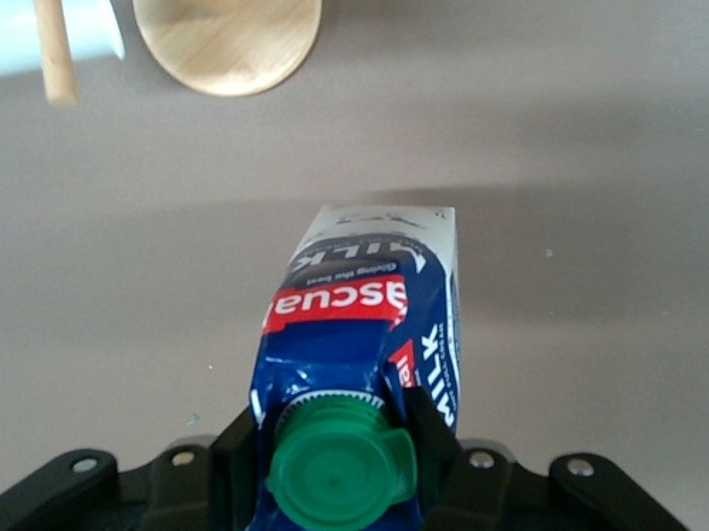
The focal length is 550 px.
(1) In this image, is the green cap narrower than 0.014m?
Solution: no
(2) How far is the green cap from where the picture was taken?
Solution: about 0.126m
